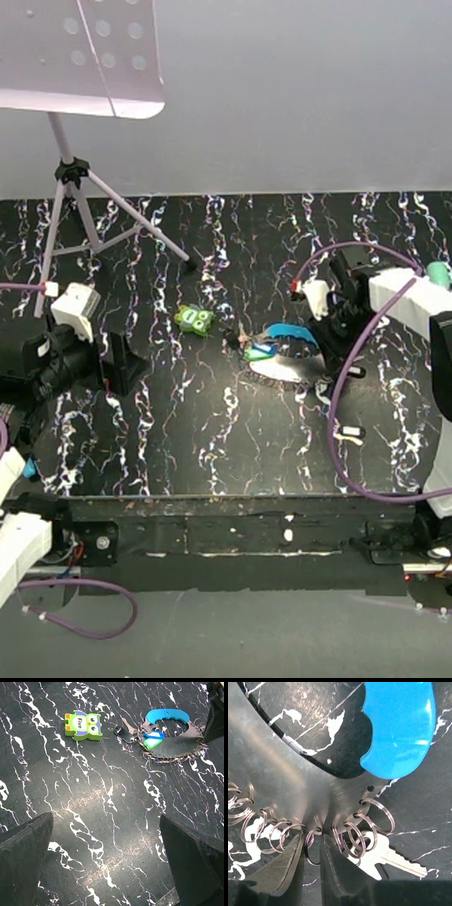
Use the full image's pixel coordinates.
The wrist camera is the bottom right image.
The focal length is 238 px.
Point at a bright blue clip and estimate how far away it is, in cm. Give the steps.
Location: (395, 715)
Opposite edges: (370, 720), (435, 715)
Size in pixels = sqrt((435 - 370)^2 + (720 - 715)^2) = 65 px
Physical size ≈ 2.5 cm
Distance = focal length * physical size / size in pixels = 238 * 2.5 / 65 = 9.2 cm
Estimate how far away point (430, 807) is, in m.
0.125
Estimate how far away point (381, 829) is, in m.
0.140
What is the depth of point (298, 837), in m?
0.135
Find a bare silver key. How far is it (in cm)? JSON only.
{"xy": [393, 857], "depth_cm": 15.1}
